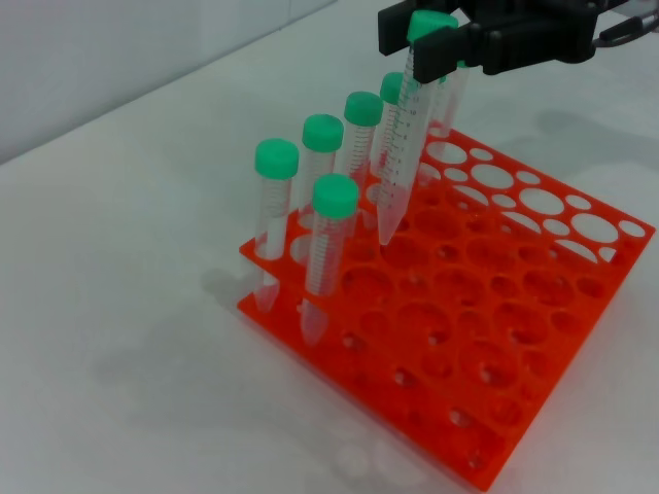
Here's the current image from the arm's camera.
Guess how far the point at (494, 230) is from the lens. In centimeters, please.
39.1 cm.
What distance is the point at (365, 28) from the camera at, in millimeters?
685 mm.
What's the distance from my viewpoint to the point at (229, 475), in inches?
11.6 in.
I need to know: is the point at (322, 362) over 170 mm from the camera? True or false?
True.
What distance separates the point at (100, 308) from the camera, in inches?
14.1 in.
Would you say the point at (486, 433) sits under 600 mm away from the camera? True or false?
True.
